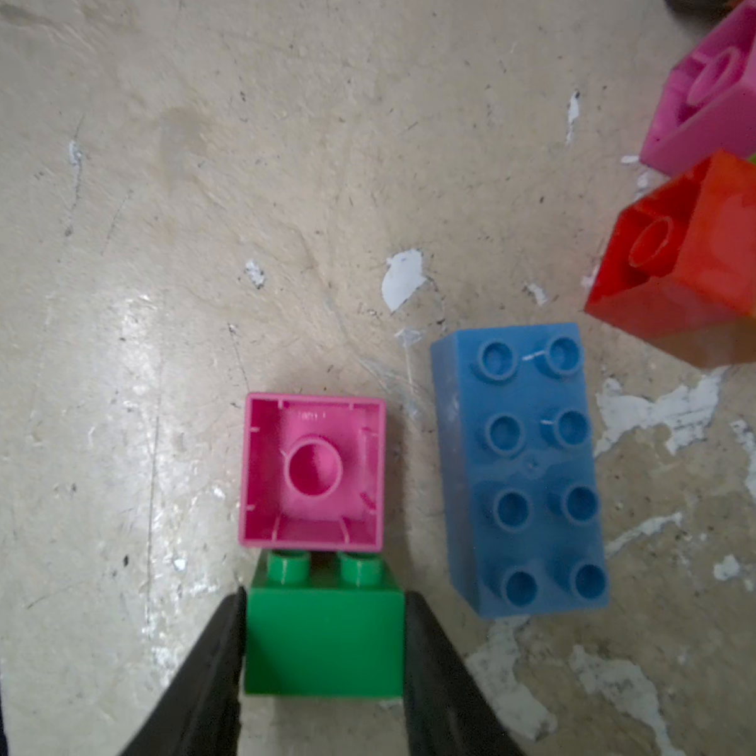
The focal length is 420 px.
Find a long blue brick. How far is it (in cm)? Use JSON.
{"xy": [517, 460], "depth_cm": 10.0}
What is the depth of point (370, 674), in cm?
8.5
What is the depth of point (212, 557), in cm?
11.5
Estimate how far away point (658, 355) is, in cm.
12.5
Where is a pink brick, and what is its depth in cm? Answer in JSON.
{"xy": [315, 439], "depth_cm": 9.7}
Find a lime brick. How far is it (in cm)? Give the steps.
Pixel: (324, 602)
Endpoints: (247, 622), (403, 626)
Apparent size = √((403 - 247)² + (626 - 622)²) = 156 px
Actual size ≈ 3.2 cm
Distance = focal length · actual size / apparent size = 420 · 3.2 / 156 = 8.6 cm
